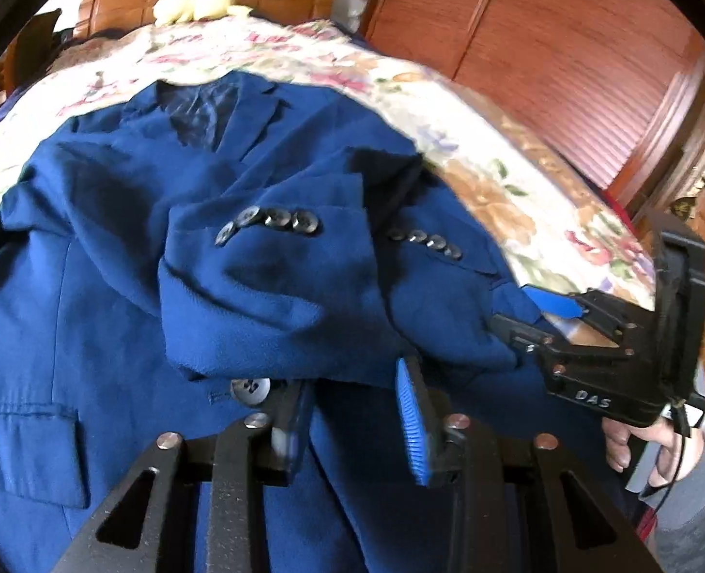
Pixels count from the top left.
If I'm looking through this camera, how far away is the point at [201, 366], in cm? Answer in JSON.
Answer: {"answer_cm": 9.6}
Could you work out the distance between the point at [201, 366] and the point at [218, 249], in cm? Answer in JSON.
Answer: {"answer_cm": 5.7}
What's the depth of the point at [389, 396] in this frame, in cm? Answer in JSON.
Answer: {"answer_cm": 12.1}
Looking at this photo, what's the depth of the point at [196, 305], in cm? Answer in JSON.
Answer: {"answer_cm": 10.6}
